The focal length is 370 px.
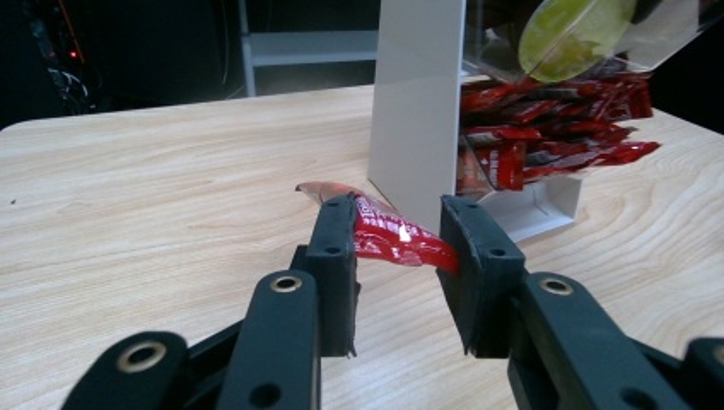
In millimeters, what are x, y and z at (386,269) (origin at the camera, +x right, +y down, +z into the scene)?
(18, 45, 259)

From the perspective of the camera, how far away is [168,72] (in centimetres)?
150.8

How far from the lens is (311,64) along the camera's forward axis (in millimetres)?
1749

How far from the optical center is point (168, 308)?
0.722 feet

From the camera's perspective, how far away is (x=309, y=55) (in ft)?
5.44

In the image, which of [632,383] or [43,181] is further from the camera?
[43,181]

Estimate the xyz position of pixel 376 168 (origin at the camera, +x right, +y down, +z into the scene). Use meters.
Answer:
(0.014, -0.032, 0.323)

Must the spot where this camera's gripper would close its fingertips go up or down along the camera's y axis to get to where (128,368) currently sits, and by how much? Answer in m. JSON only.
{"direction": "down", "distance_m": 0.017}

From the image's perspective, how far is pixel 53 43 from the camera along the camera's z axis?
55.63 inches

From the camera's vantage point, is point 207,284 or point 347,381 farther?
point 207,284

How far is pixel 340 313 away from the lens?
78 mm

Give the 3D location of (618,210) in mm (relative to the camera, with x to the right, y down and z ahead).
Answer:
(234, 6, 332)

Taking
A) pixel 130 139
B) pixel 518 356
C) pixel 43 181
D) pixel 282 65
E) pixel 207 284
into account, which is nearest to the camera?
pixel 518 356

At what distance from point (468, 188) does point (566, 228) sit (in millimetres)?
131

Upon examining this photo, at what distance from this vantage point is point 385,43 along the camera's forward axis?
0.27 m

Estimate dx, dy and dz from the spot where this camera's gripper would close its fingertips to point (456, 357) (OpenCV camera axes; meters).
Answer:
(0.044, 0.080, 0.096)

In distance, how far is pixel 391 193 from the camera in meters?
0.31

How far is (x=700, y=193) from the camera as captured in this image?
0.37m

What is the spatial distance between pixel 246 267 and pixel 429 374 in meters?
0.14

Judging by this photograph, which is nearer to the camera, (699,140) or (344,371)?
(344,371)

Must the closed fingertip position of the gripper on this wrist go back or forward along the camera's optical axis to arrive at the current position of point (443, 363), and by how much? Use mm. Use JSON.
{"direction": "forward", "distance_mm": 93}

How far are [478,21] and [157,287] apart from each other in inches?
9.69

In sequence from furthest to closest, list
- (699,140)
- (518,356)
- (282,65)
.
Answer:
(282,65)
(699,140)
(518,356)

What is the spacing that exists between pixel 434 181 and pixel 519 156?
0.215 feet

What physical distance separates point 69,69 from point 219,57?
1.905 feet

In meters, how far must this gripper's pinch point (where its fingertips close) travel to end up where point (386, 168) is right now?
0.20

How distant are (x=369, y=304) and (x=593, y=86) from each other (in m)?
0.18
